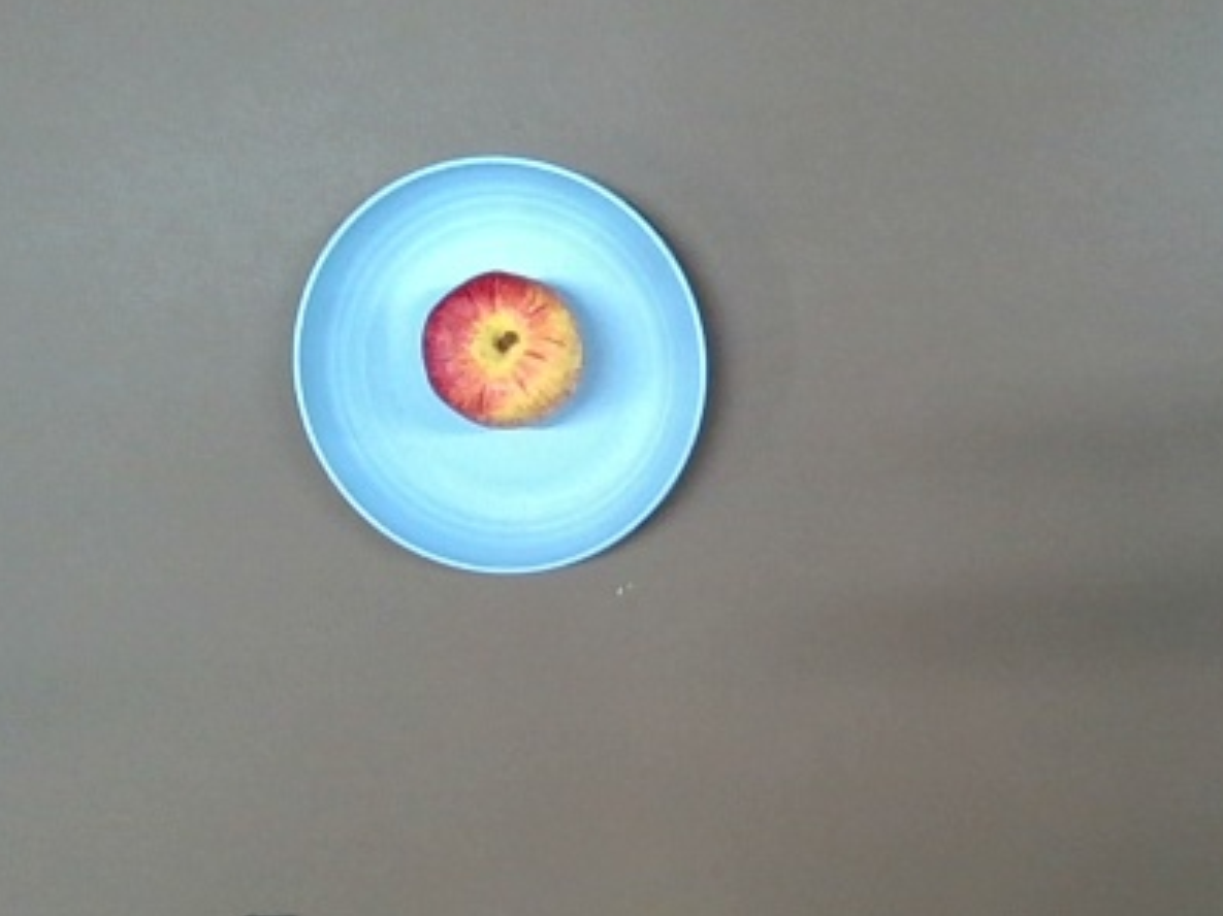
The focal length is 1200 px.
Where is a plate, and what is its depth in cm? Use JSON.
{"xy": [534, 499], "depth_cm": 60.2}
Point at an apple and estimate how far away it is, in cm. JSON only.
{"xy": [500, 338], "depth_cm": 53.7}
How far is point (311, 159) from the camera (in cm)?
58.0
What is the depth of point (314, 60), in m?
0.57
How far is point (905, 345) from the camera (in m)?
0.59
